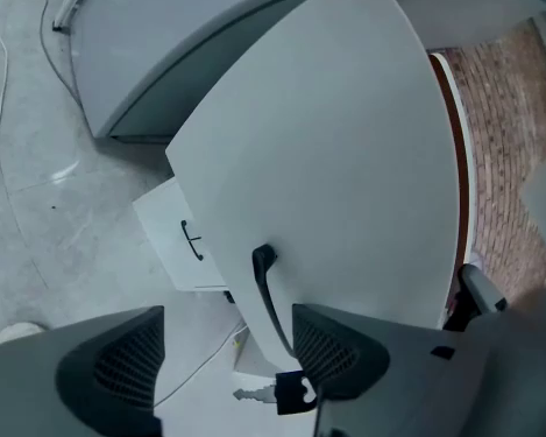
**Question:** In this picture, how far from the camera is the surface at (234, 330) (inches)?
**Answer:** About 31.7 inches.

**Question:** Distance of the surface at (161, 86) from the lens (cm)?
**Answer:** About 31.3 centimeters.

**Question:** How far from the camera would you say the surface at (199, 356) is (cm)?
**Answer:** About 56.9 centimeters.

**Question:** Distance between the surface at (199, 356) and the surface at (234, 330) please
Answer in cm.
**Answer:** About 25.5 centimeters.

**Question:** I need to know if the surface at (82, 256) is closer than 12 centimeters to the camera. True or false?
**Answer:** False.

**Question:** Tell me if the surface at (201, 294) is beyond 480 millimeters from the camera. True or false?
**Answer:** True.

